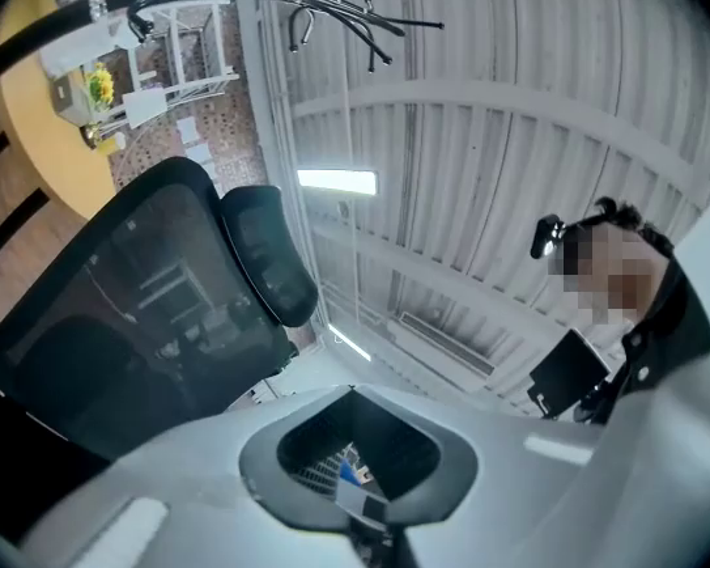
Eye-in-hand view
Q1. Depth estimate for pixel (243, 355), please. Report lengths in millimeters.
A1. 399 millimeters

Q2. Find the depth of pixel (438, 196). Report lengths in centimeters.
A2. 170.2 centimeters

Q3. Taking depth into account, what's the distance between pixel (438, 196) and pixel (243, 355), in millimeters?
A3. 1936 millimeters

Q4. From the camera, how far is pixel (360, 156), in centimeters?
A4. 198.1 centimeters

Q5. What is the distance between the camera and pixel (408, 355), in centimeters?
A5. 284.6 centimeters

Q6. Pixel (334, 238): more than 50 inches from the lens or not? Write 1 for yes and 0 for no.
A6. 1

